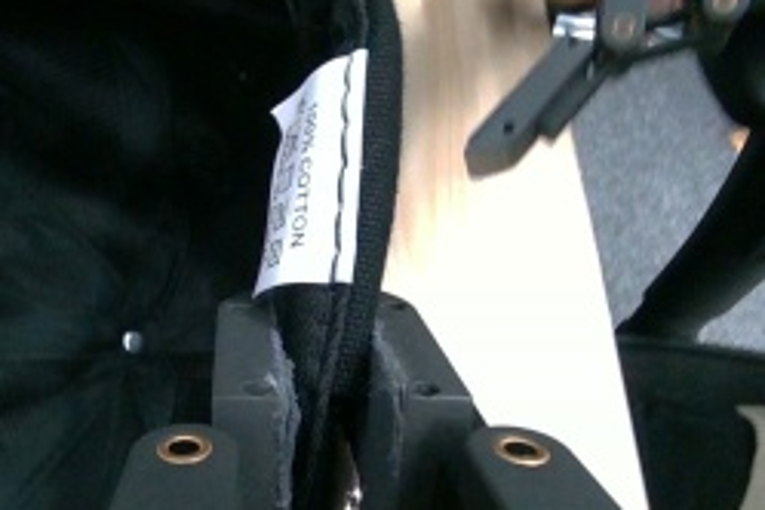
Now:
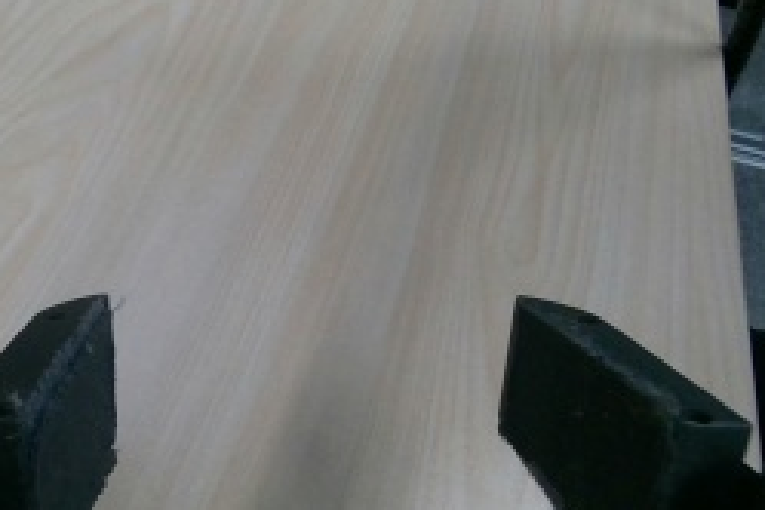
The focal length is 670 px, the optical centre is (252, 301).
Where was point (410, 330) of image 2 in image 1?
out of view
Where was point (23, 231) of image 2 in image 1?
out of view
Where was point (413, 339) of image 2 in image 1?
out of view
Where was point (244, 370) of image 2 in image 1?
out of view
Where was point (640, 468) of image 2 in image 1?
on the gripper
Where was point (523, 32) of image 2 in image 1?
hidden
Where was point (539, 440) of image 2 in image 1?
on the gripper
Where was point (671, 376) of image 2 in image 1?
on the gripper
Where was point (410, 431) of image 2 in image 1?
out of view
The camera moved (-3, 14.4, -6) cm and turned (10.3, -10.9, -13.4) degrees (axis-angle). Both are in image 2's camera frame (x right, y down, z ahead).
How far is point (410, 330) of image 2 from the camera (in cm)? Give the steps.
In image 1: out of view, so can't triangulate
Estimated depth ≈ 20.1 cm
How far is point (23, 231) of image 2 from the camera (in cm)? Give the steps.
In image 1: out of view, so can't triangulate
Estimated depth ≈ 21.7 cm
